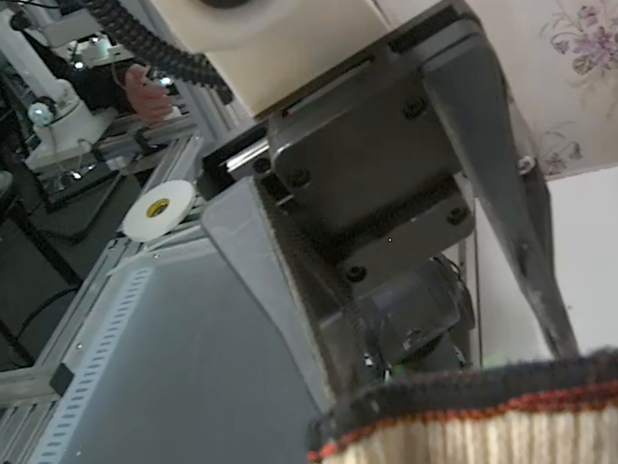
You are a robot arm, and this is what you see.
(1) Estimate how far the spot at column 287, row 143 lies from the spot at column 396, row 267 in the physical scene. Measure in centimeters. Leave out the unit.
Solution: 4.7
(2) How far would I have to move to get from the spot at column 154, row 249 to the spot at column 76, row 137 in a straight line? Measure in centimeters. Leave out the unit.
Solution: 51.0
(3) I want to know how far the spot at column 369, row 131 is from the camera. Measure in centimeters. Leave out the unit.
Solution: 17.4
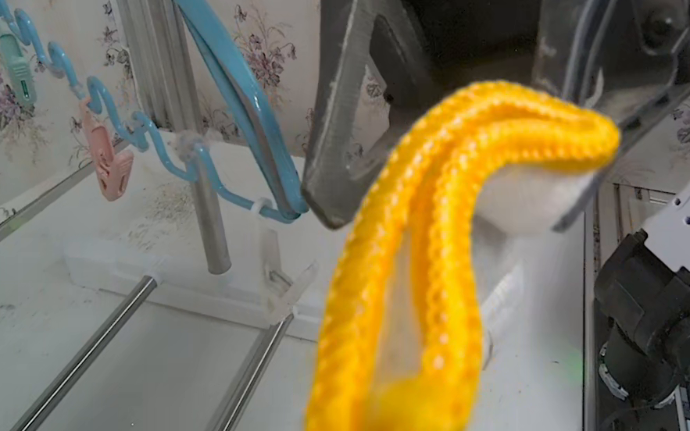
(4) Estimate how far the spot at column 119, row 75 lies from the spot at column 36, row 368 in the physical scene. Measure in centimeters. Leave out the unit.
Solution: 48.7
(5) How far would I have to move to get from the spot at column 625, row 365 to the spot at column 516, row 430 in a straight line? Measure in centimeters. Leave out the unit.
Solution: 11.3
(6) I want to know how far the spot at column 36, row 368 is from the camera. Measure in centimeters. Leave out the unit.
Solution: 57.6
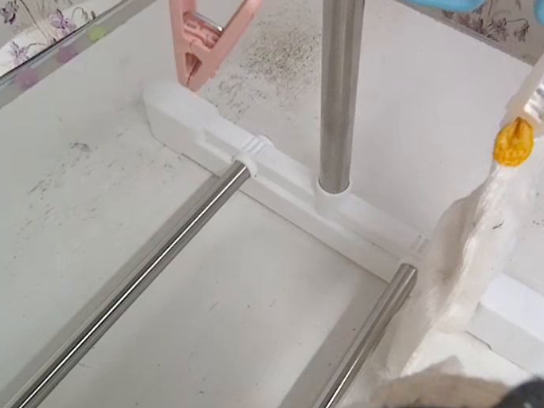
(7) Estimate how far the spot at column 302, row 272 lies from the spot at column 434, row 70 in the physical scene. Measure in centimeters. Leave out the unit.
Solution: 26.3
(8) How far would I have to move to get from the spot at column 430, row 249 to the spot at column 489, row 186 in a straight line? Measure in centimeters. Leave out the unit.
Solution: 5.7
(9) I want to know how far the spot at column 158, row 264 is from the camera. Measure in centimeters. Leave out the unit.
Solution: 43.6
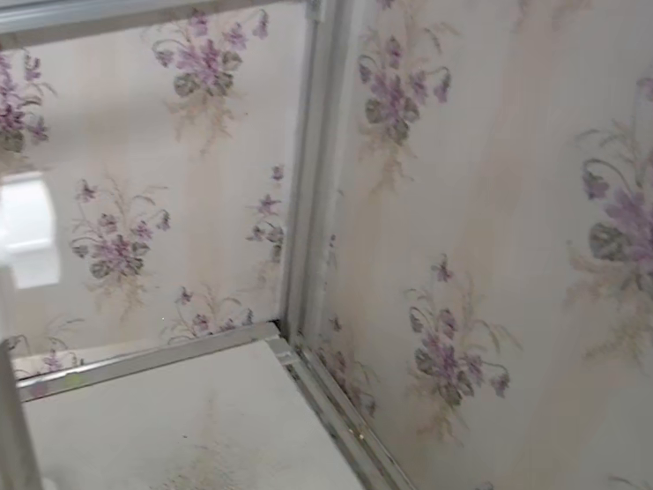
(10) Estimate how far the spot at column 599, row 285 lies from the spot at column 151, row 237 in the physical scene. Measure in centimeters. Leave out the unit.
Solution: 42.6
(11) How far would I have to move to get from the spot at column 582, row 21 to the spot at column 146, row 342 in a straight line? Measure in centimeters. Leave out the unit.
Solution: 52.5
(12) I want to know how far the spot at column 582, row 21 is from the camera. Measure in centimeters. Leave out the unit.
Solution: 42.4
